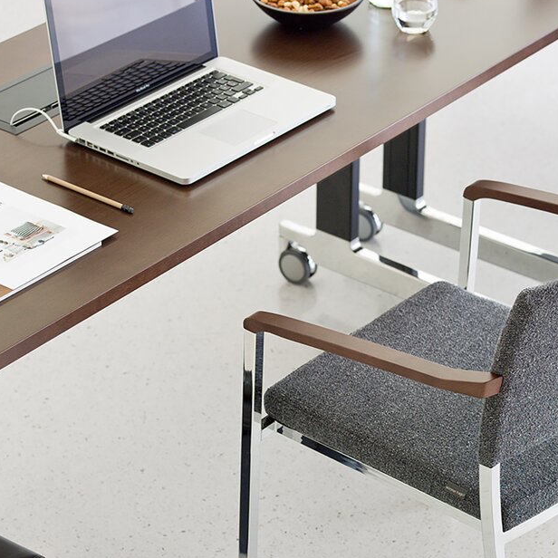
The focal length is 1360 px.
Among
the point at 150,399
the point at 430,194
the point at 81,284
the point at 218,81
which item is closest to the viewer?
the point at 81,284

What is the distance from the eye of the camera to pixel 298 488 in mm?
2570

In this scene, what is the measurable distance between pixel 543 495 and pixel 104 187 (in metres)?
0.78

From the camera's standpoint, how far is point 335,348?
1.85m

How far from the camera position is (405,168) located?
3.12 m

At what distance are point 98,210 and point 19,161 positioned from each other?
20cm

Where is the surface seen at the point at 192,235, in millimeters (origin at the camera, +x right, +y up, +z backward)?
(-122, 62, -1928)

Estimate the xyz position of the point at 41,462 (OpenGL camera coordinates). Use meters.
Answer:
(-0.46, -0.35, -2.64)

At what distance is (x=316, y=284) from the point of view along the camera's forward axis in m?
3.14

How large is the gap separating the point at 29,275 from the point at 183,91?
536 millimetres

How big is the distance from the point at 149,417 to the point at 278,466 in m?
0.30

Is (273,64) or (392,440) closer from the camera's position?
(392,440)

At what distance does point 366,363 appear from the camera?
1.86 meters

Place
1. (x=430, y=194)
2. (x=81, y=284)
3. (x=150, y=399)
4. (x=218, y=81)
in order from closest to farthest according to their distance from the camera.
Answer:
1. (x=81, y=284)
2. (x=218, y=81)
3. (x=150, y=399)
4. (x=430, y=194)

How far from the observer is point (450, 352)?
2.11 metres

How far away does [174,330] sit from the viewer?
3010mm

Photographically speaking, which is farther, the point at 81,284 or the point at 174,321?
the point at 174,321

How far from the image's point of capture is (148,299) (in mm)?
3108

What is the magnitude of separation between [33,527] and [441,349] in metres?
0.87

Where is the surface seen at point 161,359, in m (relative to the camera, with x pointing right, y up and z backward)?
(-0.25, -0.17, -2.92)

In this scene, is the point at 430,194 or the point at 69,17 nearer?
the point at 69,17

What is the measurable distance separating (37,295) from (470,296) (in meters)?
0.77

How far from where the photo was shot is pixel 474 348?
6.94 feet
